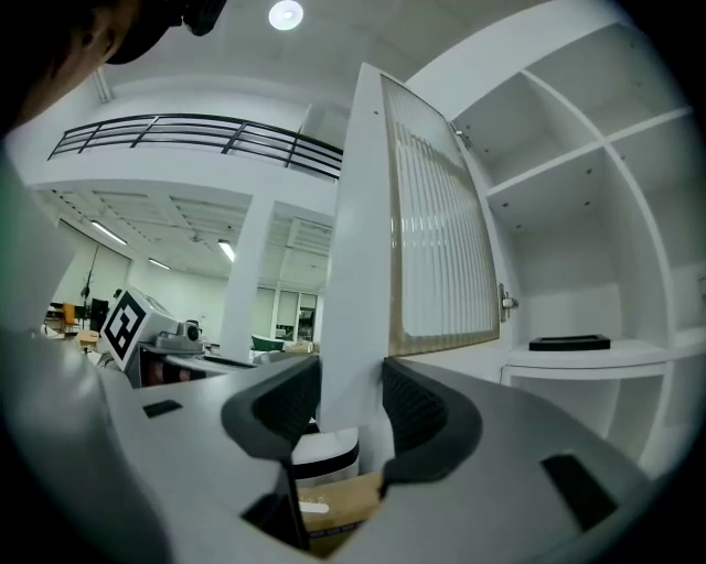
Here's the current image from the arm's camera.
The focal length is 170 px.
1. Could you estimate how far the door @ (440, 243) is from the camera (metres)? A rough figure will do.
Somewhere near 0.16 m.
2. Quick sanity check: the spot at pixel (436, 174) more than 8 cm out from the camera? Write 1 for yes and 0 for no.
1
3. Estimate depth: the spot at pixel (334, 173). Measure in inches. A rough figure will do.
The camera is 80 in from the spot at pixel (334, 173).
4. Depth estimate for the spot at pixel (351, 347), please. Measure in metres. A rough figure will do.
Around 0.11 m.
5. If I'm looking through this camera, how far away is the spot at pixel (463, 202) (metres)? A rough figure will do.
I'd estimate 0.21 m.
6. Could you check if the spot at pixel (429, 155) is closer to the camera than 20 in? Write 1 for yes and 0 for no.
1
